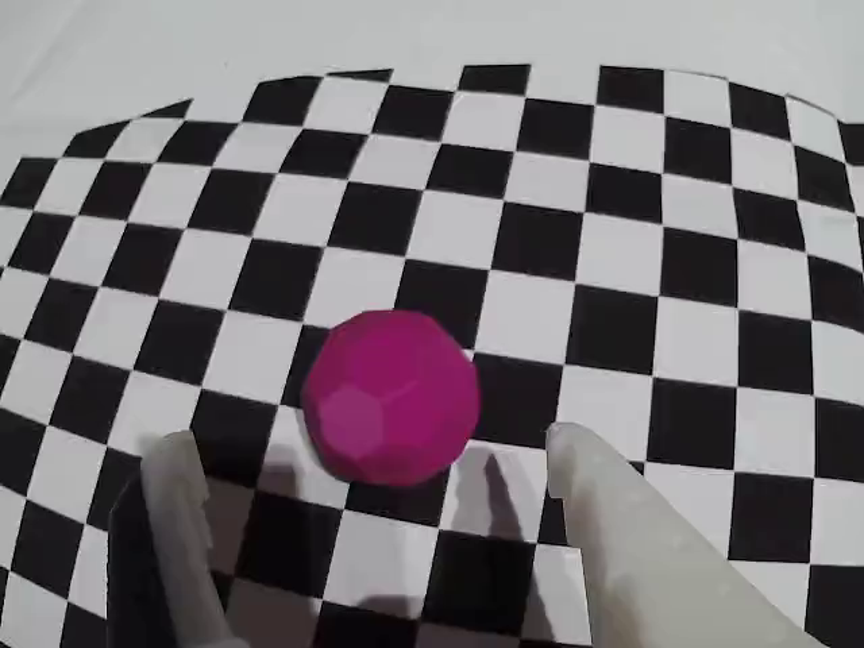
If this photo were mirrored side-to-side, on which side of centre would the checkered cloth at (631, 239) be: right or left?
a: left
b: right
a: left
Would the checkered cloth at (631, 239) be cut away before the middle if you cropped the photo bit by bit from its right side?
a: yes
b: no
a: yes
